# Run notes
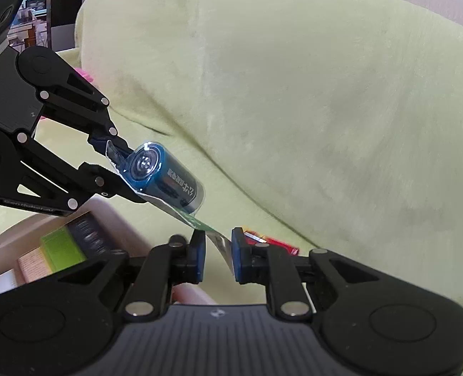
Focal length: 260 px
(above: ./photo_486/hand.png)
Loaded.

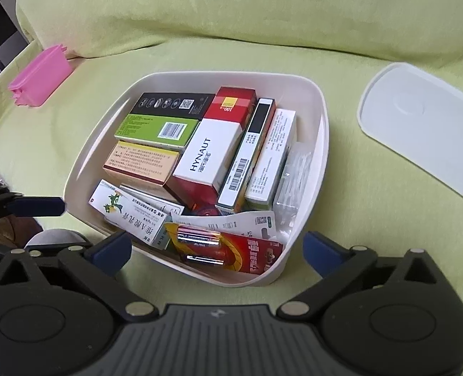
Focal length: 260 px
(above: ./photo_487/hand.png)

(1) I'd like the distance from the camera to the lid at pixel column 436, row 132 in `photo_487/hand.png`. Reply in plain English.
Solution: Somewhere near 316 mm.
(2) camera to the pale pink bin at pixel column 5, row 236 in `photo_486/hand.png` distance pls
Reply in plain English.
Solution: Depth: 247 mm.
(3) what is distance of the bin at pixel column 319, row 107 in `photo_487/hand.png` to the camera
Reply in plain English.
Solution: It's roughly 263 mm from the lens.
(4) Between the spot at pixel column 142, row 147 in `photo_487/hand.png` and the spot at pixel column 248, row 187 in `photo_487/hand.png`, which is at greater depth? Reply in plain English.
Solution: I think the spot at pixel column 142, row 147 in `photo_487/hand.png`.
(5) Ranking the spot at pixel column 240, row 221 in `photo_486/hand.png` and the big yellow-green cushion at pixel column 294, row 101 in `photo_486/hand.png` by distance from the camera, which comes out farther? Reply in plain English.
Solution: The spot at pixel column 240, row 221 in `photo_486/hand.png` lies farther out.
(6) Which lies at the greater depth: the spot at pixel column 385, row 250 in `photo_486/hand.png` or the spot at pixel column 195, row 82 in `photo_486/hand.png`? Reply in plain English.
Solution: The spot at pixel column 195, row 82 in `photo_486/hand.png`, by depth.
